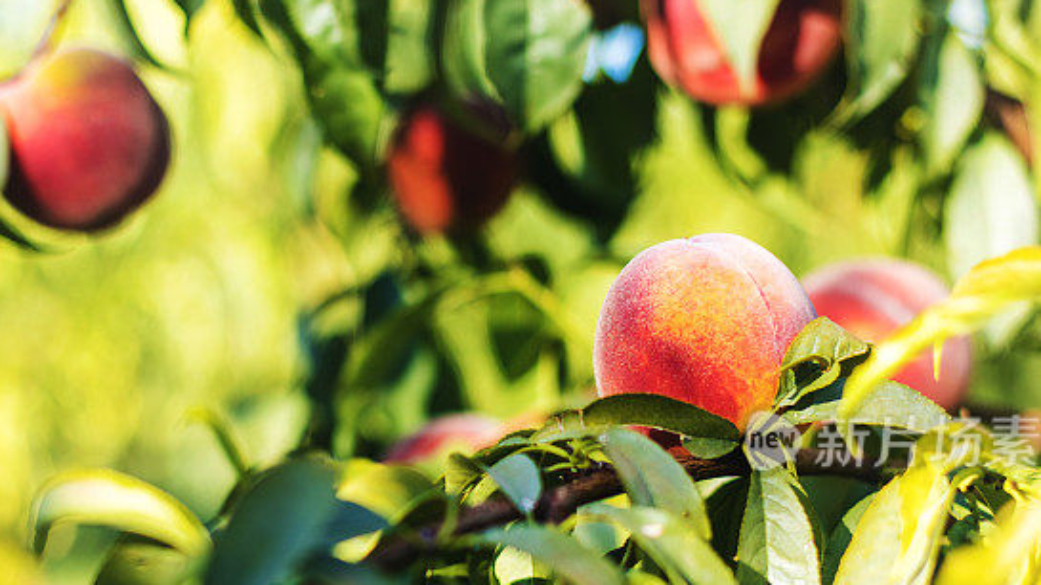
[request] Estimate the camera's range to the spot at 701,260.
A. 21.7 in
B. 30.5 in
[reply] B
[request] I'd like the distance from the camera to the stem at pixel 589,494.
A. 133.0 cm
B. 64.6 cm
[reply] B
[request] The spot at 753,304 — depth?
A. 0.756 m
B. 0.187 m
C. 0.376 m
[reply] A
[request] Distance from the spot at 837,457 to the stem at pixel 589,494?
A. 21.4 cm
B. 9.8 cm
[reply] B
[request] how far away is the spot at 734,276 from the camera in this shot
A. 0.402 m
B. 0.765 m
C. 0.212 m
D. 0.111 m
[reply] B
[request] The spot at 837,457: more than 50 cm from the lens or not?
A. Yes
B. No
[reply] A
